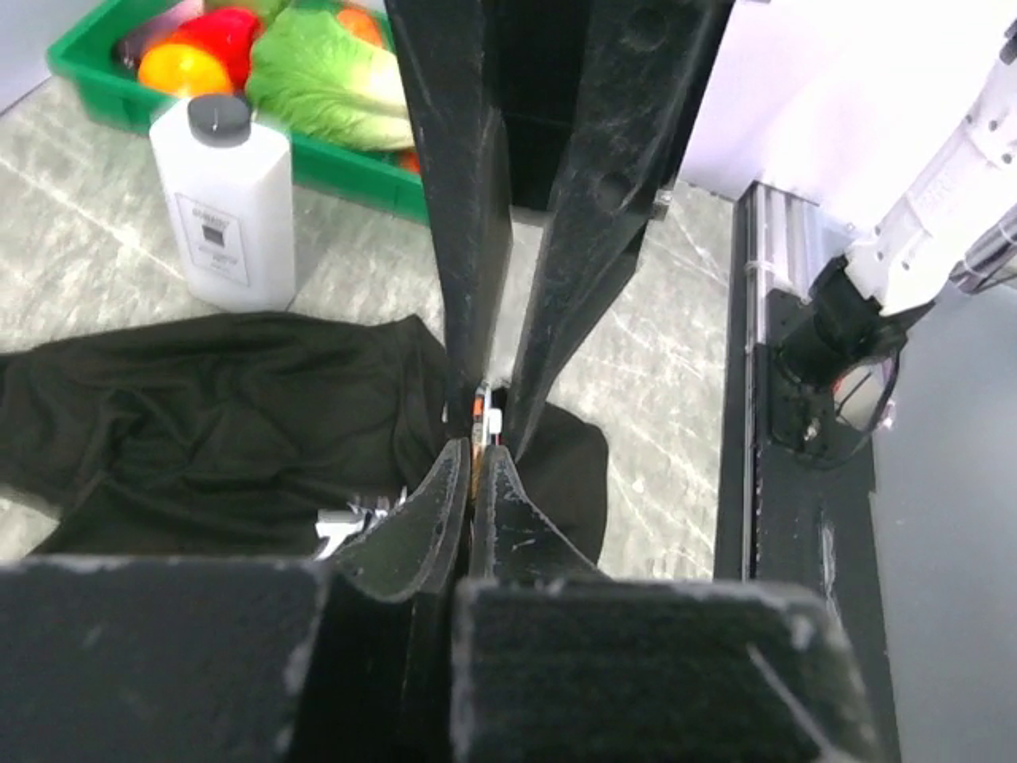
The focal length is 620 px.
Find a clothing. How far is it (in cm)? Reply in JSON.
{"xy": [202, 436], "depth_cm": 43.3}
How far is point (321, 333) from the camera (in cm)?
49.4
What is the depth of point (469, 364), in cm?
16.3
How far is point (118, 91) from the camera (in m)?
0.524
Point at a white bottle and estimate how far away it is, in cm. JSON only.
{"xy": [224, 162], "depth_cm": 37.9}
